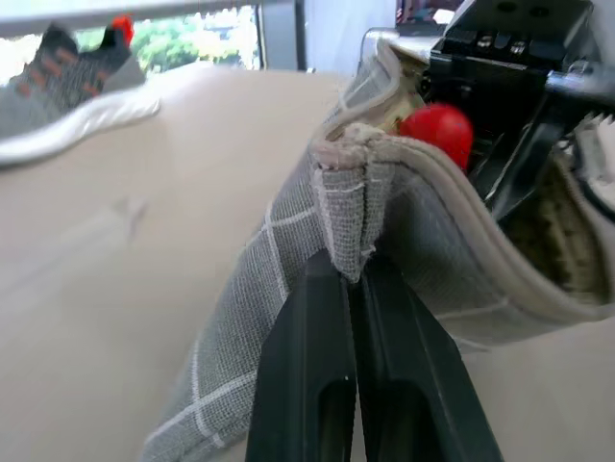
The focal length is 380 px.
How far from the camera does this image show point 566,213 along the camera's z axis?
0.363 ft

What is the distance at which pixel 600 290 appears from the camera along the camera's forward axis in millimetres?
95

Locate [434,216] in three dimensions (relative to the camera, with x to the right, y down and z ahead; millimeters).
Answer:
(25, -3, 75)

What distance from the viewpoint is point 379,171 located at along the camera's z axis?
0.071m

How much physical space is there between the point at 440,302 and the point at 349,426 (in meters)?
0.046

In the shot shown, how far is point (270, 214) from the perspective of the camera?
10.5cm

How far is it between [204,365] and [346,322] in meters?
0.052

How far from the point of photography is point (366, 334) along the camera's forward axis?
0.068 metres

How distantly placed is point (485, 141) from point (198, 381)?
4.53 inches

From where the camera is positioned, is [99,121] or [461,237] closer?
[461,237]

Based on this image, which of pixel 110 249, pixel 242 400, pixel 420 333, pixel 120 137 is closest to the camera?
pixel 420 333

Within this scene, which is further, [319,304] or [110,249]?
[110,249]

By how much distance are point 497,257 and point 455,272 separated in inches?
0.47

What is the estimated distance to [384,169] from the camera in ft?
0.235

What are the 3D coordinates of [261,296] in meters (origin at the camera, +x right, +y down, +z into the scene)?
(-0.012, 0.017, 0.101)

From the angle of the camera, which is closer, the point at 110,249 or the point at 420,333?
the point at 420,333

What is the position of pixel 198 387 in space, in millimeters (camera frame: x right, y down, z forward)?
(-28, 40, 98)

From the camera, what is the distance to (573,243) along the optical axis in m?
0.106

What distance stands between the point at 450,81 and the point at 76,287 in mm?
208

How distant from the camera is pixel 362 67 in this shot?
0.125 m

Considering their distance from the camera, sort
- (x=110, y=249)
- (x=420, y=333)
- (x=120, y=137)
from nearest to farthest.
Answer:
(x=420, y=333) < (x=110, y=249) < (x=120, y=137)

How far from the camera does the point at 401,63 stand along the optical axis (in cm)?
12.2

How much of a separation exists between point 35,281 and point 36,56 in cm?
29.4
